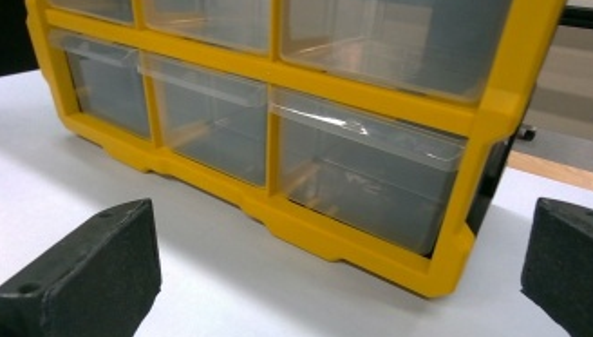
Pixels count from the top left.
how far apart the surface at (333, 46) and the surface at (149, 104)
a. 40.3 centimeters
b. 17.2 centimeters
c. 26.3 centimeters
b

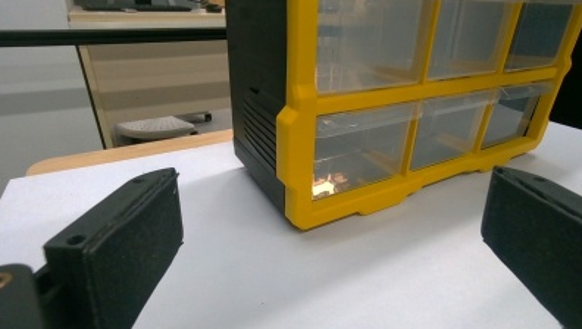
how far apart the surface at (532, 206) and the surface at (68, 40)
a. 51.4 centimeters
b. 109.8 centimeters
b

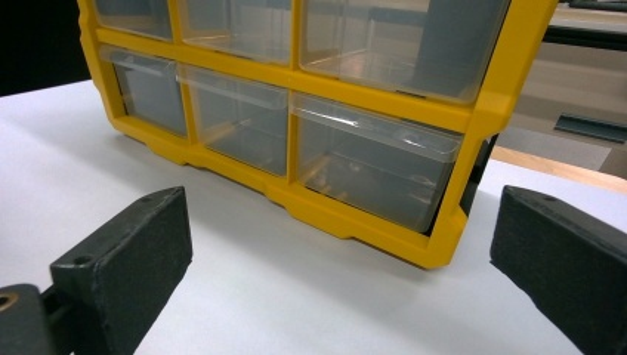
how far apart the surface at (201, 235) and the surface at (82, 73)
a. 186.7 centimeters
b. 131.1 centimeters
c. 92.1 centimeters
b

